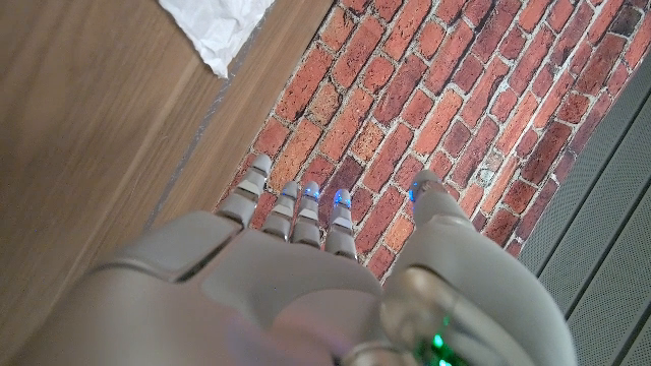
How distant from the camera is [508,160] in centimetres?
64.9

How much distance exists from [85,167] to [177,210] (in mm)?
208

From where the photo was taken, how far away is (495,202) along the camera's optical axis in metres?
0.661

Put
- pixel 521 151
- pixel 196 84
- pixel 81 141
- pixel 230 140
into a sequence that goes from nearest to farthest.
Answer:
pixel 81 141
pixel 196 84
pixel 230 140
pixel 521 151

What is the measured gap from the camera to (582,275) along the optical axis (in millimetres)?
1149

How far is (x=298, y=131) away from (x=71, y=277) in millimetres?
440

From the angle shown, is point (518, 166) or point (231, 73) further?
point (518, 166)

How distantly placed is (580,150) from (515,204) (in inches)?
9.26

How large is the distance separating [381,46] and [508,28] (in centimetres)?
35.7

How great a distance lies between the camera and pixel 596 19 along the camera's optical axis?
2.116 feet

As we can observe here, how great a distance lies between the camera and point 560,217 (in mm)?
1342

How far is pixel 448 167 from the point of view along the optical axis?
2.030 ft

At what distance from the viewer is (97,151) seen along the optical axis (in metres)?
0.172

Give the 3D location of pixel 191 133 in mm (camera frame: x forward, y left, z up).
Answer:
(281, 171, 66)

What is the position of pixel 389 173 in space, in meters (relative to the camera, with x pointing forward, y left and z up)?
(0.597, -0.157, 0.043)

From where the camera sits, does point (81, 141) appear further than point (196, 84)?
No

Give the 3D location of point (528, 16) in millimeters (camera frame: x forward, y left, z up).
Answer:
(612, -540, 438)

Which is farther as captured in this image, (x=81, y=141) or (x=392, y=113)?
(x=392, y=113)

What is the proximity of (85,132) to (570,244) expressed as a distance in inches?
74.68

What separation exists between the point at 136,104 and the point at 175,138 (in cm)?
7.5

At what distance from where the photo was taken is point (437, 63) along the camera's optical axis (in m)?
0.588

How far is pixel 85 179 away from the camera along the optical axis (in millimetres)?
177

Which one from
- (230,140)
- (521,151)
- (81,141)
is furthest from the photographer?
(521,151)
